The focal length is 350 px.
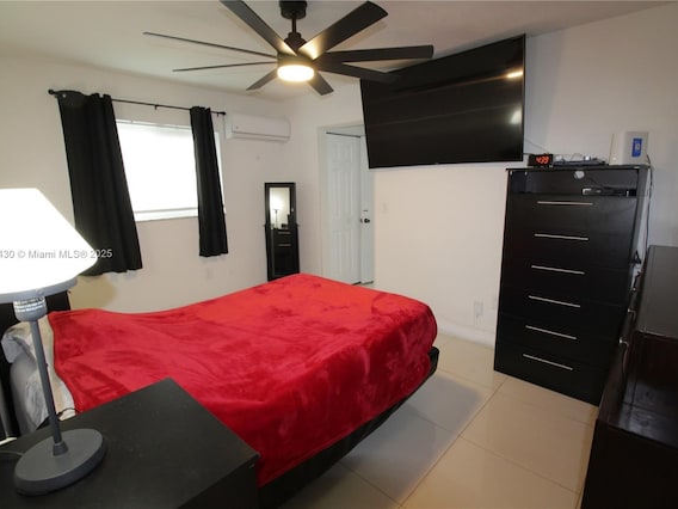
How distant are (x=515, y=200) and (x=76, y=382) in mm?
2669

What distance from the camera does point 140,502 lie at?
75cm

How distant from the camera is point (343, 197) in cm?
463

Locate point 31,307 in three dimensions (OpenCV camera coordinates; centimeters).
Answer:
(-71, 12, 80)

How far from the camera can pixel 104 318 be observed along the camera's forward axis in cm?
189

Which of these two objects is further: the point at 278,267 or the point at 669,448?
the point at 278,267

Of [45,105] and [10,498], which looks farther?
[45,105]

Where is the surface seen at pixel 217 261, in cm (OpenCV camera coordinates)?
(-145, 8, 414)

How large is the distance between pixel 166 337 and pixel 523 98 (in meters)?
2.90

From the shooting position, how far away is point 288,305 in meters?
2.38

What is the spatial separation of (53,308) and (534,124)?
364 centimetres

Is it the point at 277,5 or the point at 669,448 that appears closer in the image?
the point at 669,448

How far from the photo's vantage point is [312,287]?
2.69 m

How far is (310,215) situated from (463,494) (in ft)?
11.3

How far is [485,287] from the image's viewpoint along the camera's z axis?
3.15m

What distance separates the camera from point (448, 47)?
2785 mm

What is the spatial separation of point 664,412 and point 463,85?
2.58 metres

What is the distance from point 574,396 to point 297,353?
6.55 feet

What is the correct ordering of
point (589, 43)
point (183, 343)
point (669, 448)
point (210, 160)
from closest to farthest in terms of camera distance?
point (669, 448), point (183, 343), point (589, 43), point (210, 160)

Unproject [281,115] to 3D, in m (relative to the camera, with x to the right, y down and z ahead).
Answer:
(-0.76, -1.82, 4.54)

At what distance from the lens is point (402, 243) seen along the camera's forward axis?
369cm

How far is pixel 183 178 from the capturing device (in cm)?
382

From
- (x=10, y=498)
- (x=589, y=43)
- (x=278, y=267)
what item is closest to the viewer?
(x=10, y=498)
